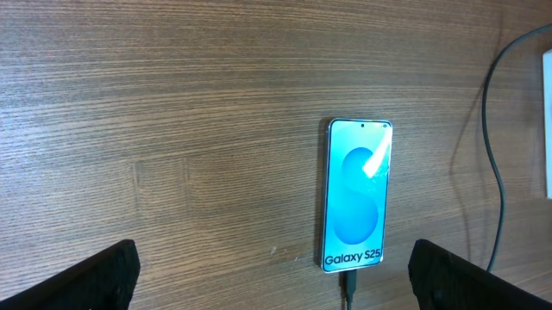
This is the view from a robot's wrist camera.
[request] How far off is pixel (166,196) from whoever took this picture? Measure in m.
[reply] 0.214 m
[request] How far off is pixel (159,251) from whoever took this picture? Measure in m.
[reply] 0.216 m
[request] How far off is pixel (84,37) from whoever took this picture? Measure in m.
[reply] 0.186 m
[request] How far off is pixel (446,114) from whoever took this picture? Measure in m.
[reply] 0.307 m
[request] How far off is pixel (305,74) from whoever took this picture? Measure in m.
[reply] 0.244 m
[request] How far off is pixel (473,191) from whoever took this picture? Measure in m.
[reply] 0.336 m
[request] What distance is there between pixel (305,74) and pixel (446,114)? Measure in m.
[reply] 0.176 m
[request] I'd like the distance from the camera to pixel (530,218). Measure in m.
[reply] 0.383 m
